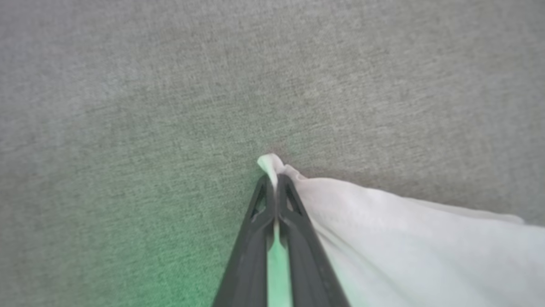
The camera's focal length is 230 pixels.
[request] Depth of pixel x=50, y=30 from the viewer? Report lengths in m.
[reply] 0.096 m
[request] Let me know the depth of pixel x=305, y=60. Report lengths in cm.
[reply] 9.8 cm
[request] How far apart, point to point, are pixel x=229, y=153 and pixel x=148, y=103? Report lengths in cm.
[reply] 4.1 cm
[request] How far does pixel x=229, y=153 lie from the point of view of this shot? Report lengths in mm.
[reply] 100 mm
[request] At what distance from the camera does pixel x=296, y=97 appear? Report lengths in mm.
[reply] 100 mm
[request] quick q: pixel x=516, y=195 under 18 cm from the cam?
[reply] Yes
